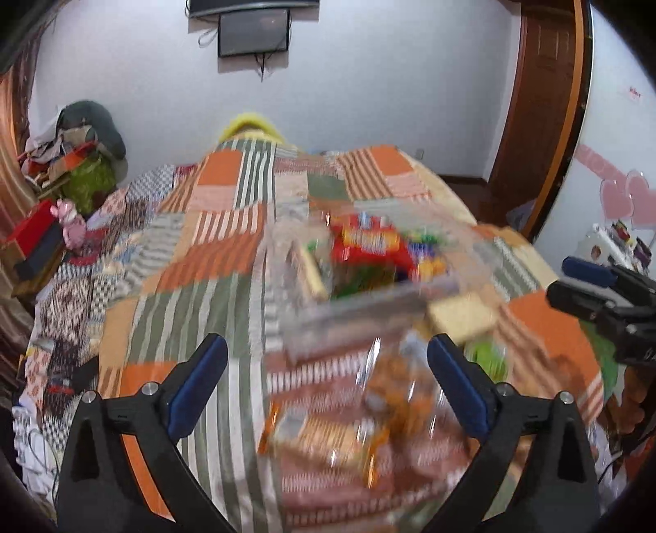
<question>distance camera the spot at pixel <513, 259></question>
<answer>around 0.347 meters</answer>
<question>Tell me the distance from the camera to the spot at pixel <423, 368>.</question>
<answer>around 0.177 meters</answer>
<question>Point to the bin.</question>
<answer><349, 324></answer>
